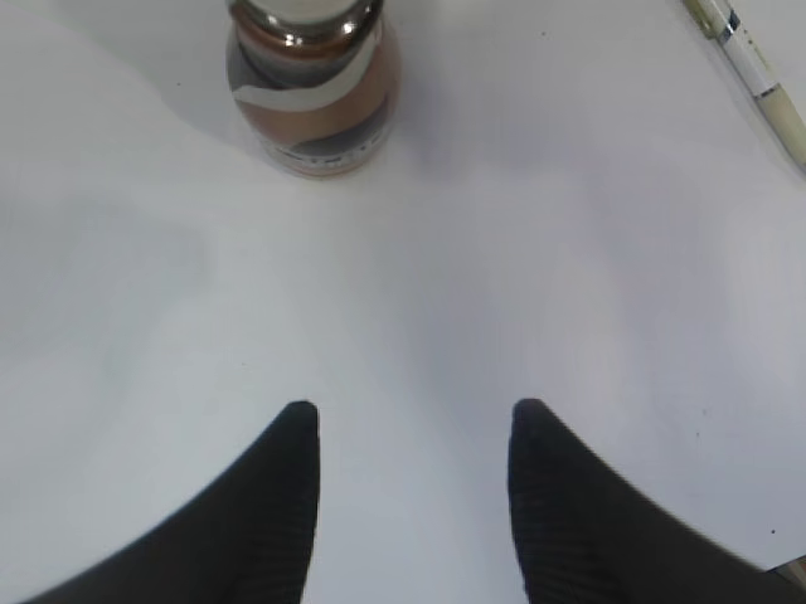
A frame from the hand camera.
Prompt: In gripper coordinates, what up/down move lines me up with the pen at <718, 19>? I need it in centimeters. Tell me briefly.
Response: Move 8.2 cm up.

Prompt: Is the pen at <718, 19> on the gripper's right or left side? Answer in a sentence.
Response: Compared with the jaws, the pen at <718, 19> is off to the right.

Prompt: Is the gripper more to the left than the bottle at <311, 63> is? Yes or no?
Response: No.

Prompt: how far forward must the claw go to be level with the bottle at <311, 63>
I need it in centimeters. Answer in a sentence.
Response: The along-axis distance from the fingertips to the bottle at <311, 63> works out to 6.2 cm.

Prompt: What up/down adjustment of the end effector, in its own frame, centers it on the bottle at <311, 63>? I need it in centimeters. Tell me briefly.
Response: It's 6.8 cm up.

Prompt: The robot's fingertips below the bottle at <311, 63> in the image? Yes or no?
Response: Yes.

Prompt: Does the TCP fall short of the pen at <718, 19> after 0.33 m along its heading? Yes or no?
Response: No.

